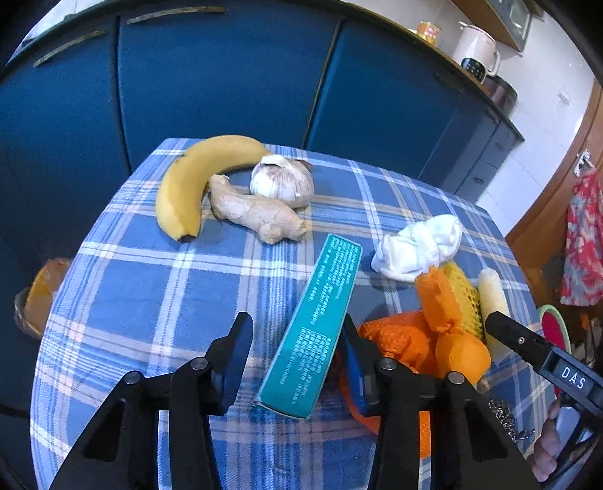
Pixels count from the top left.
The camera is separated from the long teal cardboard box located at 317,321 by 9 cm.
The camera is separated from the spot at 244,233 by 17 cm.
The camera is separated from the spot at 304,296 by 9 cm.
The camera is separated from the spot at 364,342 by 9 cm.
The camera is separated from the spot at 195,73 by 28 cm.
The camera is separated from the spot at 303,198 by 19 cm.
